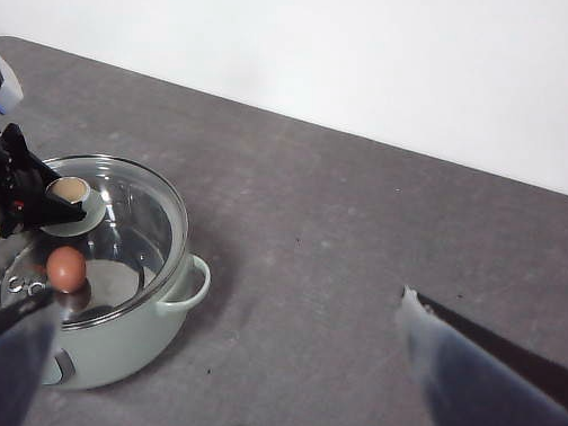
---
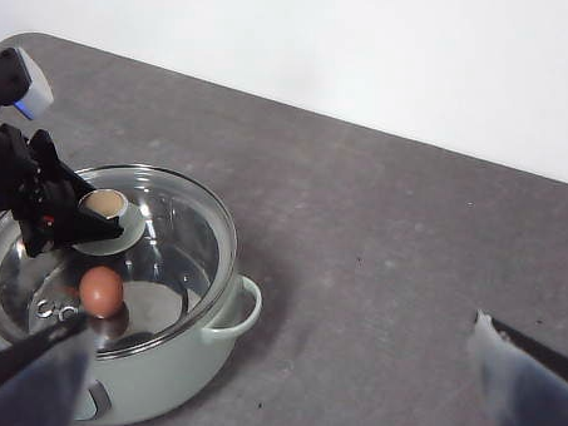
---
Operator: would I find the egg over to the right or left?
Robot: left
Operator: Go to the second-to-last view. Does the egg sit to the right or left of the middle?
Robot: left
